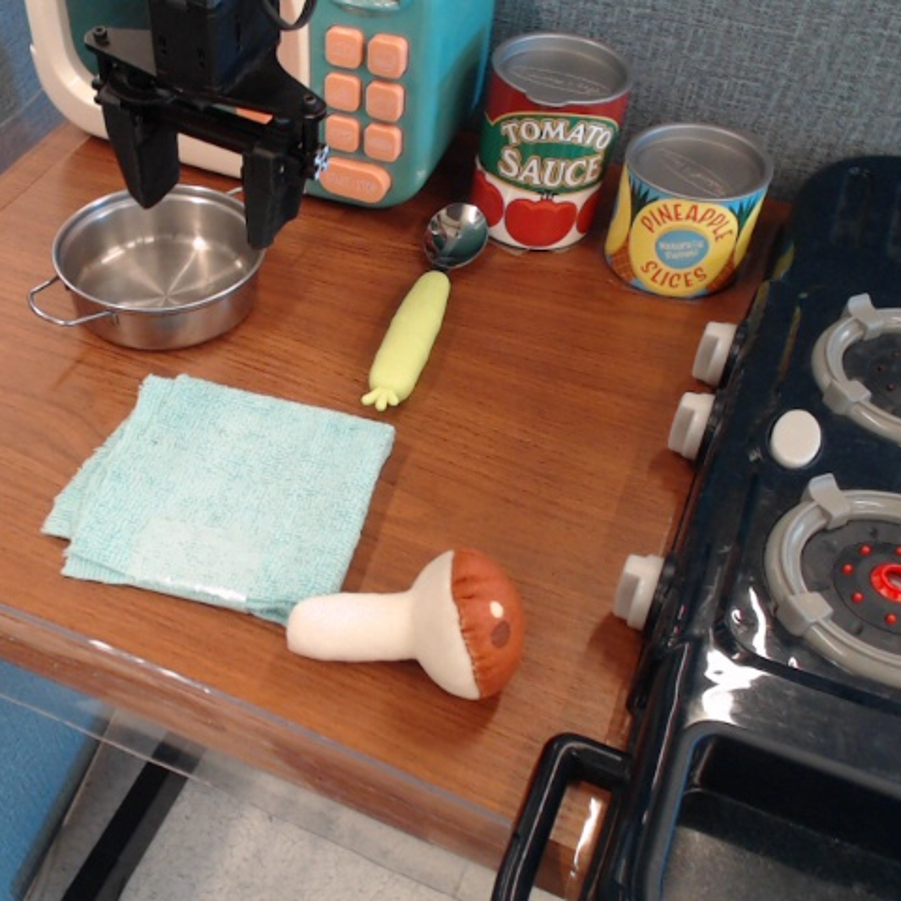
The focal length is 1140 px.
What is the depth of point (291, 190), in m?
0.459
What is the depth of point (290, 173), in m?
0.432
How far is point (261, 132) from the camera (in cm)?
43.3
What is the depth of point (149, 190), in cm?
47.6
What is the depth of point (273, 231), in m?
0.450
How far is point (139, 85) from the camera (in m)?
0.447
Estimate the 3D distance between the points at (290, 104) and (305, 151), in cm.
1.9
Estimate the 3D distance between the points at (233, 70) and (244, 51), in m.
0.009
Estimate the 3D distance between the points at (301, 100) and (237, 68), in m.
0.027
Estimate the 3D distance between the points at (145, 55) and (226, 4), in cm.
5.0
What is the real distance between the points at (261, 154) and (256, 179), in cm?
1.2
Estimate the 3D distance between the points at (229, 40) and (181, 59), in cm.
1.9
